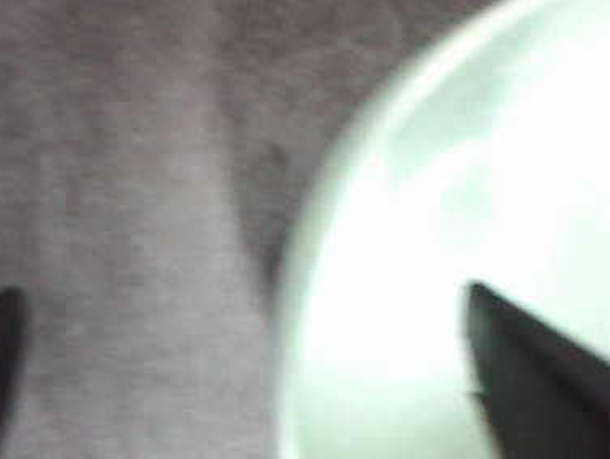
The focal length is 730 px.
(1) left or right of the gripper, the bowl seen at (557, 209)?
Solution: right
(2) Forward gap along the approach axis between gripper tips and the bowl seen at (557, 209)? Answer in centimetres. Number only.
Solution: 5.1
